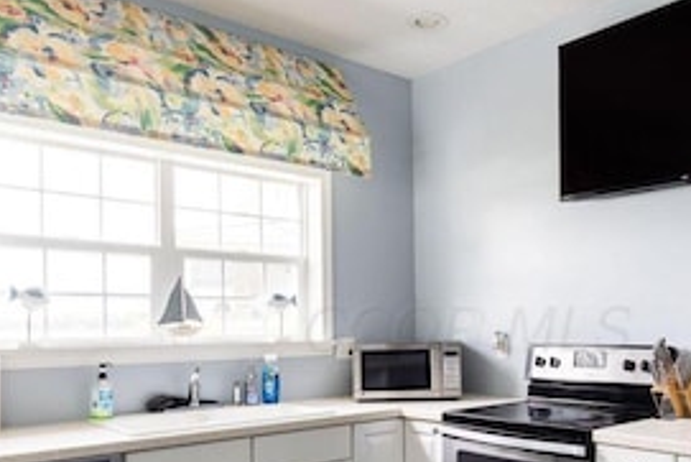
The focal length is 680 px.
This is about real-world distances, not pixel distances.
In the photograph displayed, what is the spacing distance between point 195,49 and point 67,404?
154 cm

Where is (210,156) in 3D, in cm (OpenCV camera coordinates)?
(-57, -31, 331)

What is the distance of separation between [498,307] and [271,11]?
1704mm

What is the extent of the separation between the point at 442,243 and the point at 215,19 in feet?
4.96

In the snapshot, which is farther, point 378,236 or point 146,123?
point 378,236

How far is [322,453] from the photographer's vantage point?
2.67 meters

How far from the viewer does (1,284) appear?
2.81m

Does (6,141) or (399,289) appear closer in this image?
(6,141)

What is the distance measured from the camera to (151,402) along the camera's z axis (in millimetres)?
2953

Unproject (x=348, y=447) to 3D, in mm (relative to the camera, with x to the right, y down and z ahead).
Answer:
(21, 906, 2755)

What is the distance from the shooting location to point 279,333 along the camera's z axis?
3440 millimetres

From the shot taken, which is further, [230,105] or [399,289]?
[399,289]

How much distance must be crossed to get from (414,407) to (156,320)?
1173mm

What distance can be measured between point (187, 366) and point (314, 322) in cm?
69

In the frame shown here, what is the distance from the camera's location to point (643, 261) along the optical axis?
2666 millimetres

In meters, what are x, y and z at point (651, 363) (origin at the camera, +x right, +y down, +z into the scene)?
(1.22, 0.52, 2.48)

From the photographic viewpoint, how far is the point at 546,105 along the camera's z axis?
319cm

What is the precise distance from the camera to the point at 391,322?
3.73m

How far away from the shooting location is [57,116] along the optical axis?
2774mm

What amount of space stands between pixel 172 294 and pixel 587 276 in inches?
70.1

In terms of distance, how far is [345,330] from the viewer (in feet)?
11.7
